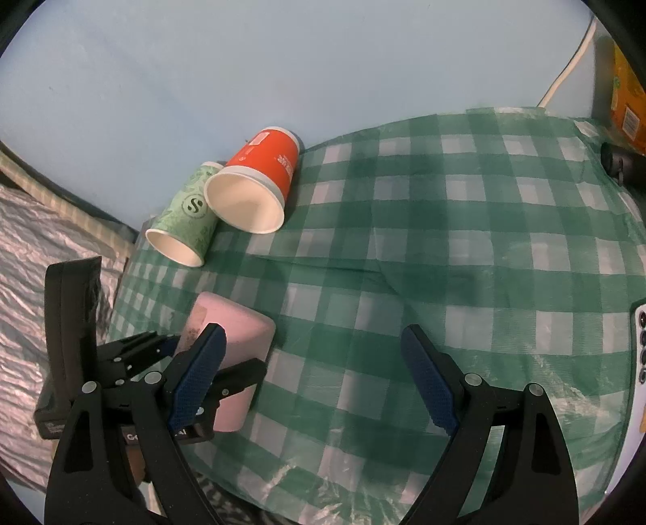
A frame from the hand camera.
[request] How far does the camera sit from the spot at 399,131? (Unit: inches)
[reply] roughly 9.3 in
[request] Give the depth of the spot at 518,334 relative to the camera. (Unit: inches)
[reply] roughly 4.6 in
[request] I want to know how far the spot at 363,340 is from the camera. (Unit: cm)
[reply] roughly 17.0 cm
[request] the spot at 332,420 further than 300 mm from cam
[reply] no
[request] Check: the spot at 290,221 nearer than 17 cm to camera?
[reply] no
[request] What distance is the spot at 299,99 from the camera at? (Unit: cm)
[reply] roughly 23.3 cm
